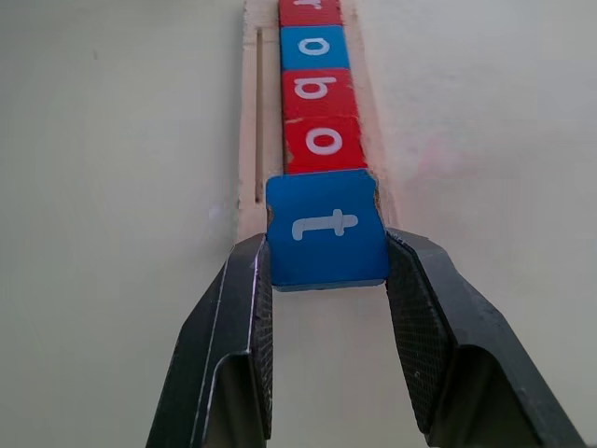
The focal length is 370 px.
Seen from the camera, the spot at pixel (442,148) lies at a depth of 15.7 cm.
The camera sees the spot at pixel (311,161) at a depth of 14.1 cm.
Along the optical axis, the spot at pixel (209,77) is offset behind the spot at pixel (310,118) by 2.8 cm.
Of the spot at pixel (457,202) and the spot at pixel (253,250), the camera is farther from the spot at pixel (457,202).
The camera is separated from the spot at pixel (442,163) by 15.3 cm.
